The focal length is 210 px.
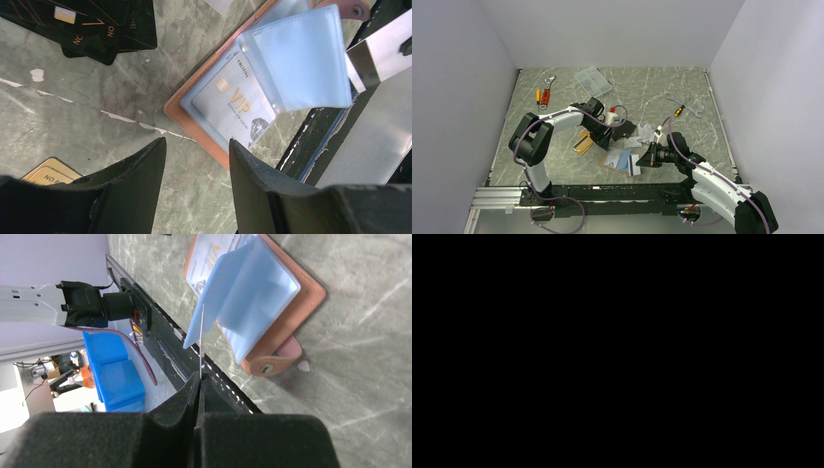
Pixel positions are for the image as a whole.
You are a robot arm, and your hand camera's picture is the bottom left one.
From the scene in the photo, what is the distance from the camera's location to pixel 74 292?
1.334 feet

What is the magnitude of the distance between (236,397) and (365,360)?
144 mm

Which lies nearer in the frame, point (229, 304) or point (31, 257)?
point (229, 304)

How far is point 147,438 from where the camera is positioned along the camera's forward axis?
36mm

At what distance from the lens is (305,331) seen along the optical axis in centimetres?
15.6

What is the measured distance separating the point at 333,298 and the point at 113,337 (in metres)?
0.705

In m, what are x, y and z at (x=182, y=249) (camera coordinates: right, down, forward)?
(-0.036, -0.133, 0.276)

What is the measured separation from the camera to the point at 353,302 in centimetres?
12.5

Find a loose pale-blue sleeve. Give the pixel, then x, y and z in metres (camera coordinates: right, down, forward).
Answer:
(253, 292), at (0.036, -0.048, 0.176)

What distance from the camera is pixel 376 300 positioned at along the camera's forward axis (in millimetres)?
115

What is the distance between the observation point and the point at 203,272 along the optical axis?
22.9 centimetres

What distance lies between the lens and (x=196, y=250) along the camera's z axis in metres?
0.232

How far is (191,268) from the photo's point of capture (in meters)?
0.247

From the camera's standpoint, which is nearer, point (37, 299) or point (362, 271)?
point (362, 271)

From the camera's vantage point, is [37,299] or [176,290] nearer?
[176,290]

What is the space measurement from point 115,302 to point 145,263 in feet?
0.382

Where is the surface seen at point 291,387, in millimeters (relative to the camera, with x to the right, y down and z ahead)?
(69, 31, 177)

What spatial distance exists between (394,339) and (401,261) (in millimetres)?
40

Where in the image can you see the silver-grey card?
[200,343]
